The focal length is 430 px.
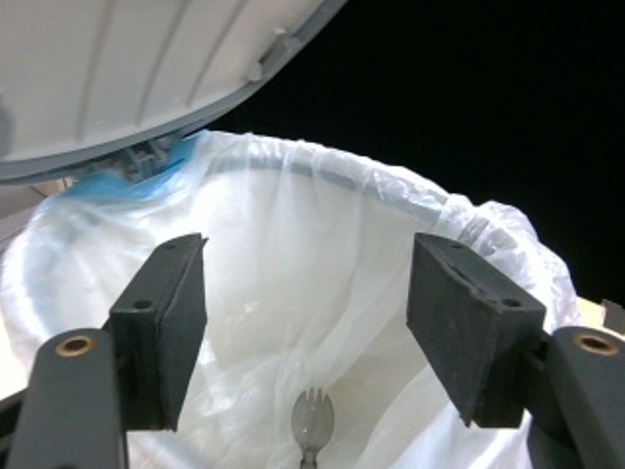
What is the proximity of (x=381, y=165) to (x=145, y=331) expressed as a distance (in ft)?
0.66

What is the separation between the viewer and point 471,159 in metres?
0.70

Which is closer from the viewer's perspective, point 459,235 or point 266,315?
point 459,235

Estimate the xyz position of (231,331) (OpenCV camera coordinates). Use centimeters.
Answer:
(-6.2, 7.3, 31.6)

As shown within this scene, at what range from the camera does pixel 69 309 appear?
182 mm

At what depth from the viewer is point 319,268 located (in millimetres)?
294

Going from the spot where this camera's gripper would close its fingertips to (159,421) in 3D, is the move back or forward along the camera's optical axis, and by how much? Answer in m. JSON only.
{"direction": "back", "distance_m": 0.040}

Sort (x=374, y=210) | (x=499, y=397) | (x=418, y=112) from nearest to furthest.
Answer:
(x=499, y=397), (x=374, y=210), (x=418, y=112)

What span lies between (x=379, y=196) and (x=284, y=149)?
0.221ft

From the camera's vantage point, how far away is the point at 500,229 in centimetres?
20.7

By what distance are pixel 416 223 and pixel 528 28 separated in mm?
508

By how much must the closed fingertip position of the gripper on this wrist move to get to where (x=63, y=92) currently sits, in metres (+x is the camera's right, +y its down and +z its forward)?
(-0.094, -0.061, 0.038)

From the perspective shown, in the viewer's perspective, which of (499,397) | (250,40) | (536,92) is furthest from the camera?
(536,92)

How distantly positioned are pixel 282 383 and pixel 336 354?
5.4 centimetres

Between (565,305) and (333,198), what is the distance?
0.443 feet

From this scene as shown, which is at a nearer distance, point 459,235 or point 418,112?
point 459,235

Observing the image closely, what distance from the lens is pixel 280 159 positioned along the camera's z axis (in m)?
0.27

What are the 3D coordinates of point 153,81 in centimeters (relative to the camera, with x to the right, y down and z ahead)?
(-7.3, -7.0, 18.7)

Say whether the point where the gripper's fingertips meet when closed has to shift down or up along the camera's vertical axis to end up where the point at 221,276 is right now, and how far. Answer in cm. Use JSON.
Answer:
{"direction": "down", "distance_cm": 2.2}

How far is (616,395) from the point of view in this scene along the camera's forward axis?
5.9 centimetres

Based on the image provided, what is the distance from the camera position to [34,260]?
164mm

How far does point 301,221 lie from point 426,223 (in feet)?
0.28

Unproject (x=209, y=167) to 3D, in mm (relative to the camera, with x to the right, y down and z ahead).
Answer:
(-63, -41, 253)

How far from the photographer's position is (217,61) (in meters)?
0.21

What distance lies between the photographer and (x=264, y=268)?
303mm

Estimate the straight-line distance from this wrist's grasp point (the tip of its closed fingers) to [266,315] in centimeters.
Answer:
21.4

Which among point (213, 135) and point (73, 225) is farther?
point (213, 135)
